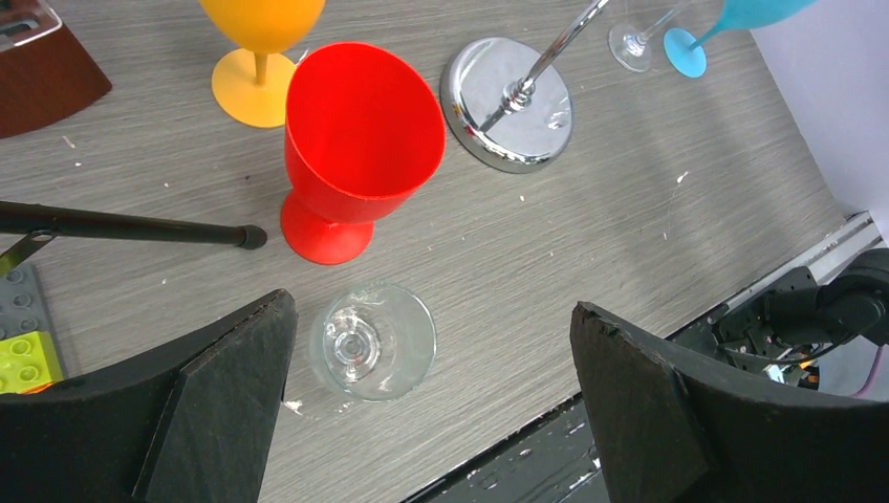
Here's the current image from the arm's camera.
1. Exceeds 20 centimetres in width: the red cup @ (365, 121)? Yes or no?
No
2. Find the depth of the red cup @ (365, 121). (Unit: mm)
About 279 millimetres
